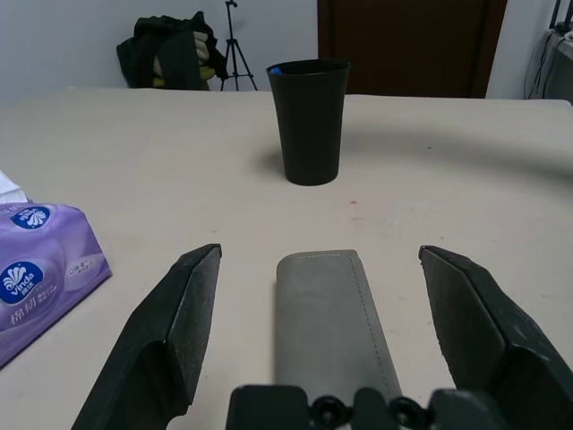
**Question:** How far does the camera sit from the surface at <403, 204>, in centimetres?
**Answer:** 33.6

**Question:** Distance of the grey case at <327, 323> from the lens, in centimetres?
**Answer:** 18.8

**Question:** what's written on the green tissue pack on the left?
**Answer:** the pack is actually purple, not green, and it says vinda.

**Question:** Report the depth value at the black cup at <309, 121>. (Unit: centimetres)
**Answer:** 33.7

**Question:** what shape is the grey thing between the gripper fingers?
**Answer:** a long rectangle with rounded corners

**Question:** The surface at <538, 175> vs the surface at <412, 51>: is the first one farther from the camera?
**Answer:** no

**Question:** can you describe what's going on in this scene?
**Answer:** a gripper with two dark fingers is over a pale table, with a flat grey stitched item between them. a dark cup stands further back and a purple pack of tissues sits on the left. behind the table there's a tripod, a dark bag or pile of fabric, and a brown door.

